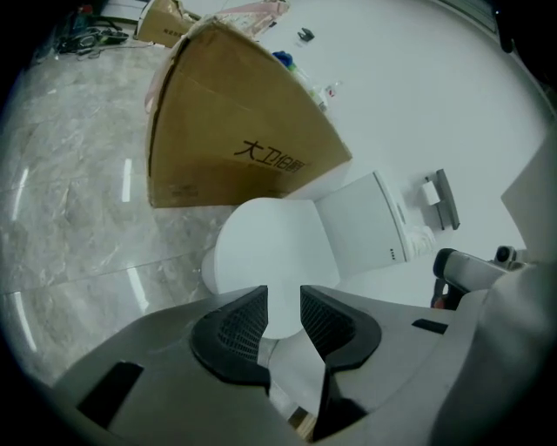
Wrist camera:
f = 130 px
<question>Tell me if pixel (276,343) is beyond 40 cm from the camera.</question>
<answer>Yes</answer>
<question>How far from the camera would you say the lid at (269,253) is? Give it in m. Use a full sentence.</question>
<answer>The depth of the lid at (269,253) is 0.302 m.</answer>
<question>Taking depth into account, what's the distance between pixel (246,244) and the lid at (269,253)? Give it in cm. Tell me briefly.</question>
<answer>Straight-line distance, pixel (246,244) to the lid at (269,253): 6.1 cm.</answer>
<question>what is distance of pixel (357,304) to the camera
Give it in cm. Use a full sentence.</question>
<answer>The distance between the lens and pixel (357,304) is 5.9 cm.</answer>
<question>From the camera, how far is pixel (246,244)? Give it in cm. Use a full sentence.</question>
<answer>Pixel (246,244) is at a depth of 26.9 cm.</answer>
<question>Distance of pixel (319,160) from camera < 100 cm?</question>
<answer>Yes</answer>
